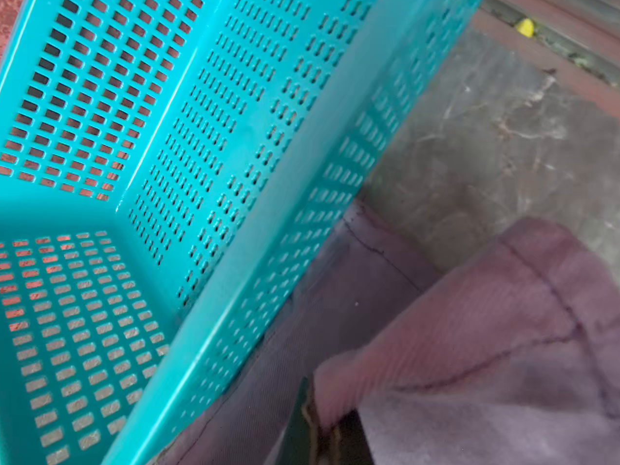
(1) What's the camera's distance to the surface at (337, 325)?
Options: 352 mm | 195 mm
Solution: 195 mm
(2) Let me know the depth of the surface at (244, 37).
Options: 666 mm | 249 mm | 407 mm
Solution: 249 mm
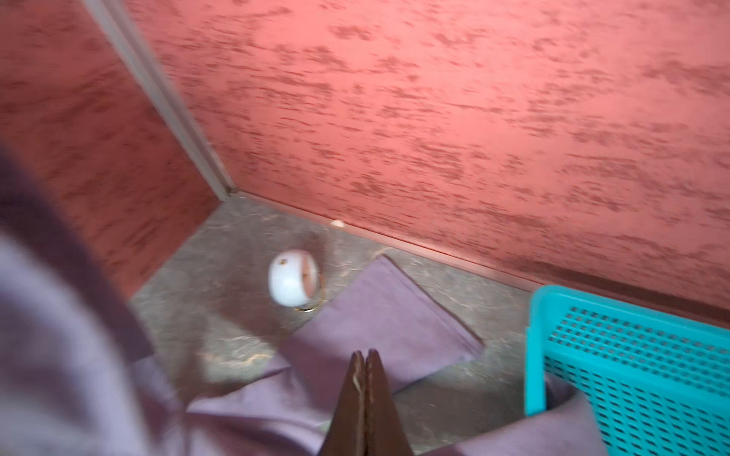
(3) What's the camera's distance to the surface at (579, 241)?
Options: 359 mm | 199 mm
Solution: 359 mm
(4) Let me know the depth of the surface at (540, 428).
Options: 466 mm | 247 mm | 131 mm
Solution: 247 mm
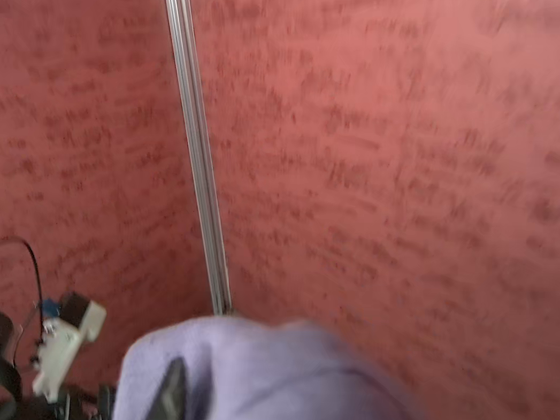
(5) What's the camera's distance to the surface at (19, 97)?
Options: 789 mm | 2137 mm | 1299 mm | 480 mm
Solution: 480 mm
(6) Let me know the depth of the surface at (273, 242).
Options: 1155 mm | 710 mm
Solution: 710 mm
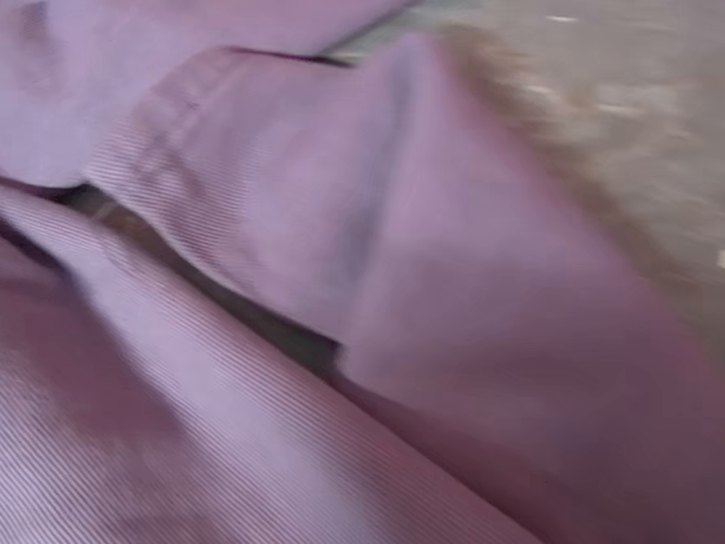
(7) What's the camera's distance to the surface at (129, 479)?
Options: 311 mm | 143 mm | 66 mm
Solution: 143 mm
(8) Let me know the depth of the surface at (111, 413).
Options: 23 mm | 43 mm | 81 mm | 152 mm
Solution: 152 mm
